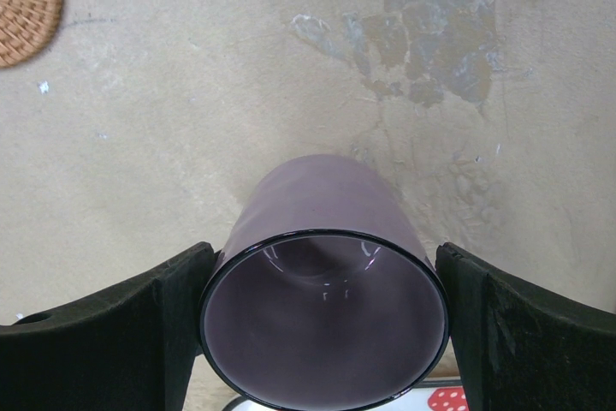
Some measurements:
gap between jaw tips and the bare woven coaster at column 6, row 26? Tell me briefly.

Something like 20.0 centimeters.

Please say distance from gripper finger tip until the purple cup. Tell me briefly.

4.0 centimeters from the fingertips.

